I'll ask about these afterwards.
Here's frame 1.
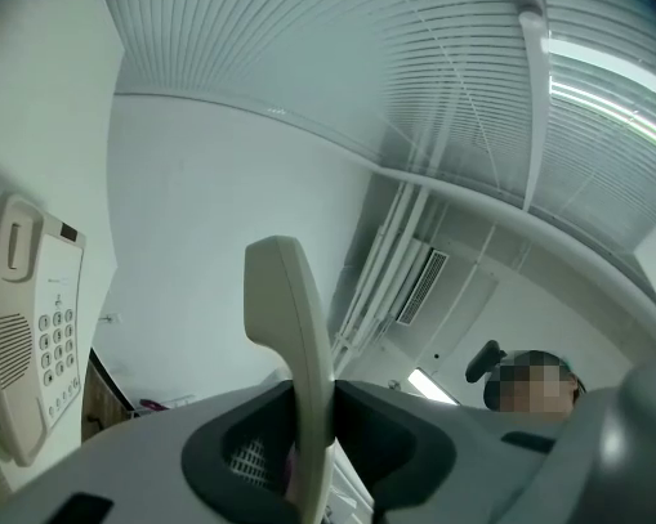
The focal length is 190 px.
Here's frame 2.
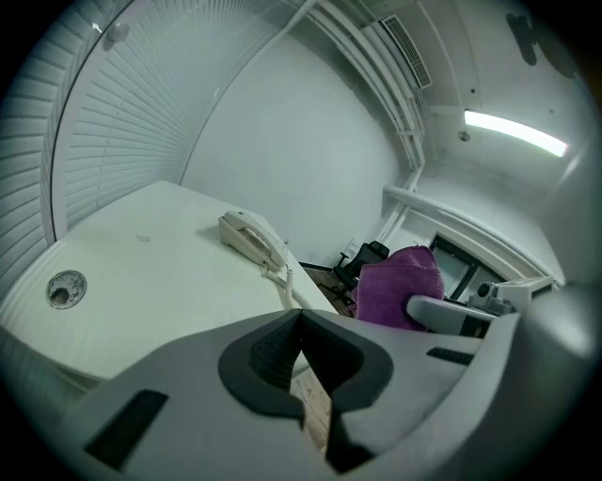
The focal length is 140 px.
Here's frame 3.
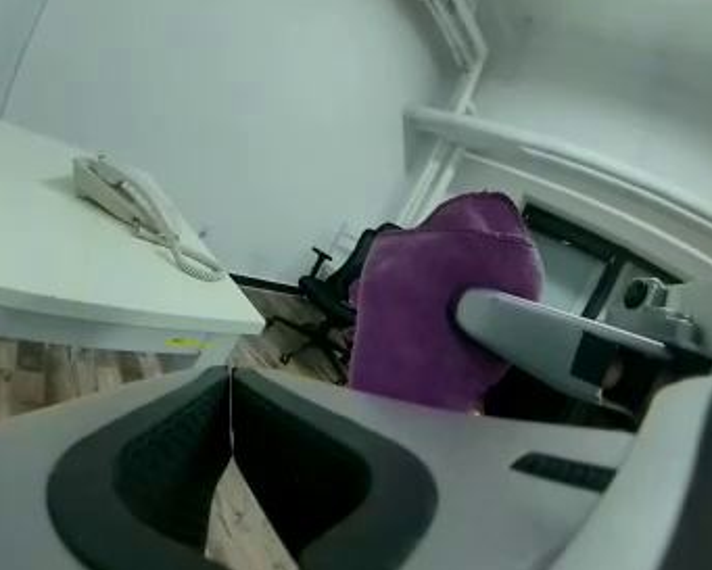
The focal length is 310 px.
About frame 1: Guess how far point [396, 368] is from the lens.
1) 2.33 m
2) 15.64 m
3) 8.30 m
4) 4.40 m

1)

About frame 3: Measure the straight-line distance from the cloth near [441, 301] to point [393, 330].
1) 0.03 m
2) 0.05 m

1)

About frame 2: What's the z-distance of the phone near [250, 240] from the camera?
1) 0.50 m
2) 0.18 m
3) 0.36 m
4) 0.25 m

3)

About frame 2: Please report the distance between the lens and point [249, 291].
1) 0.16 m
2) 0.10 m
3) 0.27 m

3)

